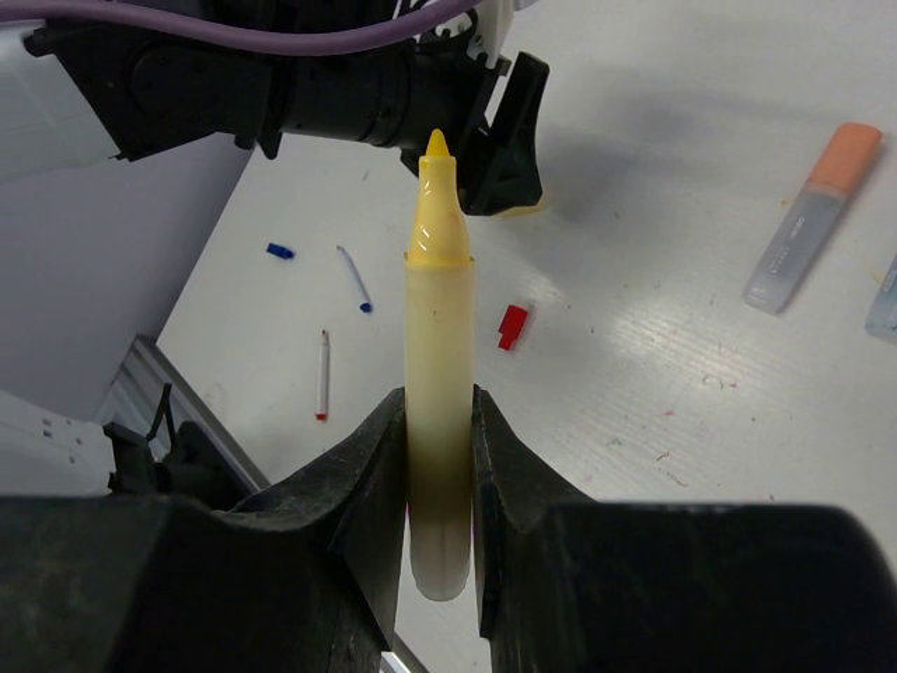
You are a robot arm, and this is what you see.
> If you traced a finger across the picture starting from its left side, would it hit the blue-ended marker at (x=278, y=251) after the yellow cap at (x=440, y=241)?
No
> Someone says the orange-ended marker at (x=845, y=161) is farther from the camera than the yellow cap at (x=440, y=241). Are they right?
Yes
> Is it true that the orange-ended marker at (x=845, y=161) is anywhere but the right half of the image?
No
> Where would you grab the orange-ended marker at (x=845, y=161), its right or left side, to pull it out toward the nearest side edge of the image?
Right
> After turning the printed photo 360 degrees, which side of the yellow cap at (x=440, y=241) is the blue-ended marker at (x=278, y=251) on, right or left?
Left
